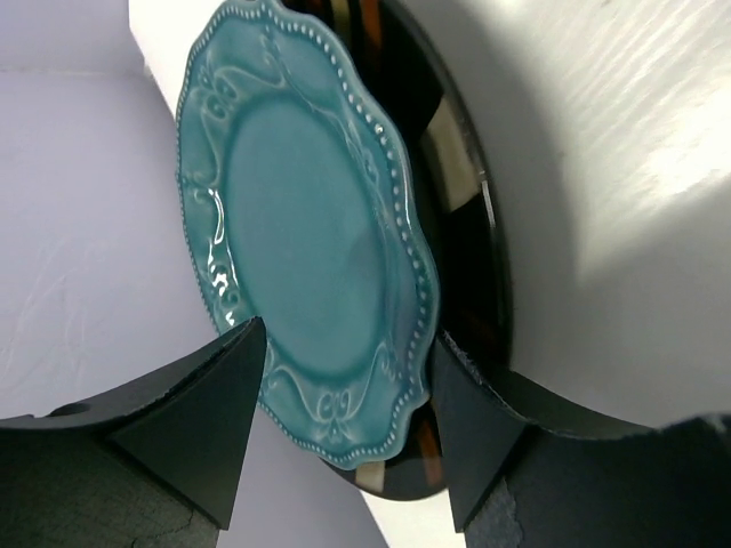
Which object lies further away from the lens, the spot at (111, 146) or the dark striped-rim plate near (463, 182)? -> spot at (111, 146)
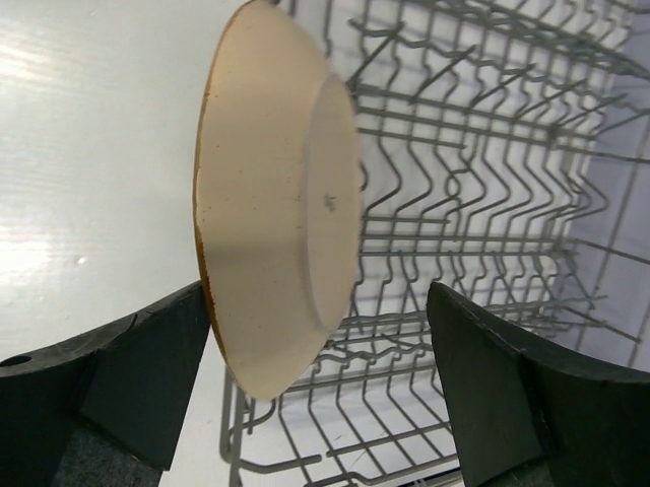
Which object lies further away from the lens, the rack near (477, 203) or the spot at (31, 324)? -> rack near (477, 203)
